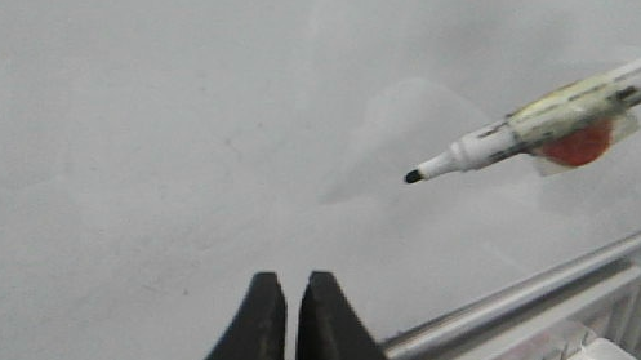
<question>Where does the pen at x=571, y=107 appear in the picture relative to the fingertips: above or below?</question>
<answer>Above</answer>
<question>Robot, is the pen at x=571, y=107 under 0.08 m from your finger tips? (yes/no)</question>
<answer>No</answer>
